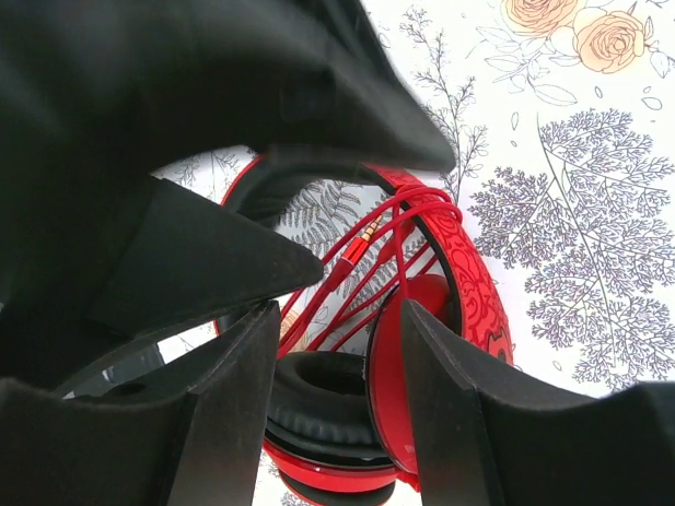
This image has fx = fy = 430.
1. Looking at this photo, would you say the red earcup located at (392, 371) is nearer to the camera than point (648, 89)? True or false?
true
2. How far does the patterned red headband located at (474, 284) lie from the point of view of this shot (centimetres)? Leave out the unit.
17.2
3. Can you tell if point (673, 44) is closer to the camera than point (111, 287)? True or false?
false
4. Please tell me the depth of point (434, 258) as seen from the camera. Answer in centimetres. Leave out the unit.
22.9
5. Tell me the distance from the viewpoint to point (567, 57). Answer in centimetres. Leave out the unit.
20.1
